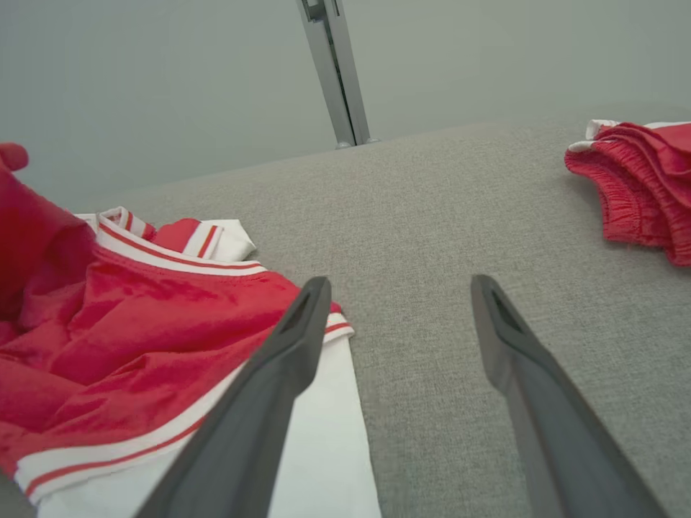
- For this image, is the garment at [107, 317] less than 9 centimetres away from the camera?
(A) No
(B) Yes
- A
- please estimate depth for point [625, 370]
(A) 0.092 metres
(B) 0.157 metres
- B
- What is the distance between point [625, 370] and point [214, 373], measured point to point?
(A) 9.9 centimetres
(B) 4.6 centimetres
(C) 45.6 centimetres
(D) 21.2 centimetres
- D
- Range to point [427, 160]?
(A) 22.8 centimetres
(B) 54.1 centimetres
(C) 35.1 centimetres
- C
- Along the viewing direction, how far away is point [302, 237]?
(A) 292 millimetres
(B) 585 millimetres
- A
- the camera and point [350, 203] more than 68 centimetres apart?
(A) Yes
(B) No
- B
